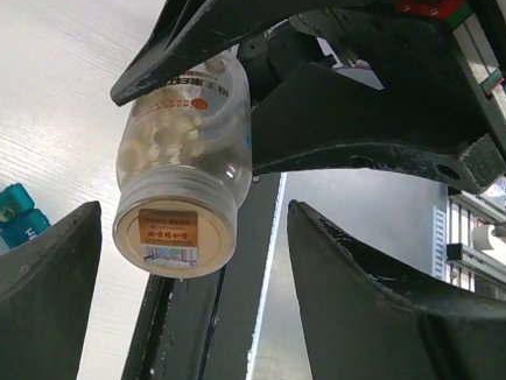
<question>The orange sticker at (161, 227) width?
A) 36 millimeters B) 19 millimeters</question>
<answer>B</answer>
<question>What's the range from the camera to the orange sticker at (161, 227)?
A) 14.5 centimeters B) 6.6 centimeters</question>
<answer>A</answer>
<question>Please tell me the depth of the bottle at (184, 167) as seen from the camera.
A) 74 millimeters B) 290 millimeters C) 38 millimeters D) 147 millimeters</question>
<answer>D</answer>
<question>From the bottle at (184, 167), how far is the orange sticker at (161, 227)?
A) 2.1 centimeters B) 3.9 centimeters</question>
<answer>A</answer>
